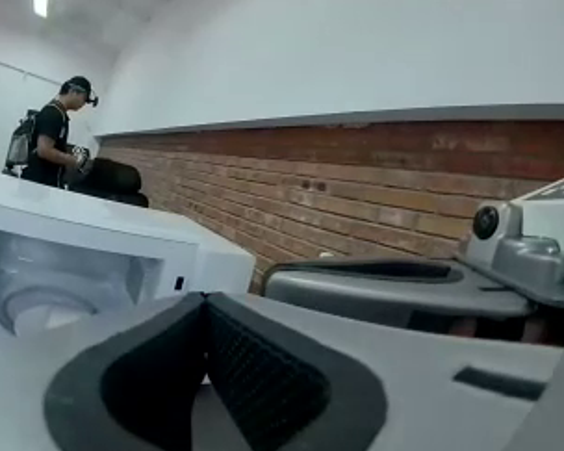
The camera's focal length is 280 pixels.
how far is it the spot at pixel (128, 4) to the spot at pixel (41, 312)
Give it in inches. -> 151.9
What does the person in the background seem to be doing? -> Handling something with their hands
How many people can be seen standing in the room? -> One person
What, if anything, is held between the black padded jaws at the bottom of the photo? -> The gripper doesn't appear to be holding anything.
